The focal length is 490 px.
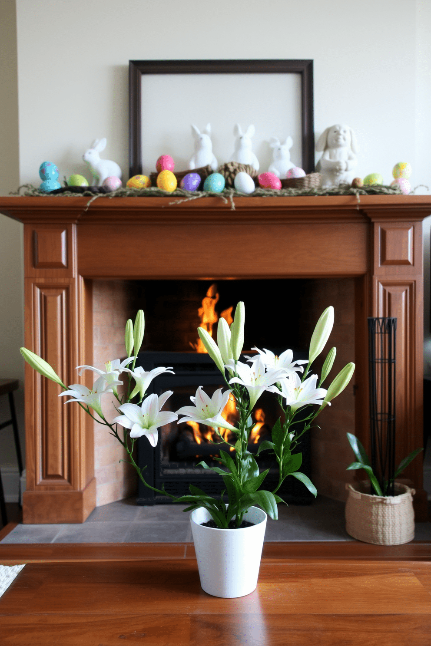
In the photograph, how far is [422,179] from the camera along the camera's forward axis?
2.48 metres

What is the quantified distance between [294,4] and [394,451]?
2.09 meters

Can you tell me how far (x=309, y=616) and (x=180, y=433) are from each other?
183cm

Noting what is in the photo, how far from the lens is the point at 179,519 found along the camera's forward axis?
7.24 feet

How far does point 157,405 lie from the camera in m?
0.73

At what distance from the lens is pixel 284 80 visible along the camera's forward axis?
2.32 m

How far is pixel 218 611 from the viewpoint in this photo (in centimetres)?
74

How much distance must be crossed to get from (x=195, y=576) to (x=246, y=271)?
1489 millimetres

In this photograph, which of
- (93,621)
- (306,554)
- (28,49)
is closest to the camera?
(93,621)

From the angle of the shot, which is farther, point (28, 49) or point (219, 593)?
point (28, 49)

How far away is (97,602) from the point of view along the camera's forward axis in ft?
2.54

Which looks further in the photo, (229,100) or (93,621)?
(229,100)

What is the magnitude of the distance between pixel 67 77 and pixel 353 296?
1705mm

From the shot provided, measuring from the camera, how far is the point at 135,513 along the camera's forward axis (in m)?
2.29

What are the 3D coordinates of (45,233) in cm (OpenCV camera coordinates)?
(-74, -39, 214)

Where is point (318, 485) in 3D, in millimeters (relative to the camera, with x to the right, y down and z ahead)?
(527, 832, 2502)

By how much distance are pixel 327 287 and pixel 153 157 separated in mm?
1085

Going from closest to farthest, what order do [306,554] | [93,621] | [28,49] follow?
1. [93,621]
2. [306,554]
3. [28,49]

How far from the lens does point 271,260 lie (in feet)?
7.11

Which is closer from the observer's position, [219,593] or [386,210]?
[219,593]

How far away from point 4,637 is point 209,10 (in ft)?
8.34

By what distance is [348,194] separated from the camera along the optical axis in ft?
6.84

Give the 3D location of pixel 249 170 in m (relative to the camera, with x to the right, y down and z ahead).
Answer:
(0.15, -0.68, 2.19)
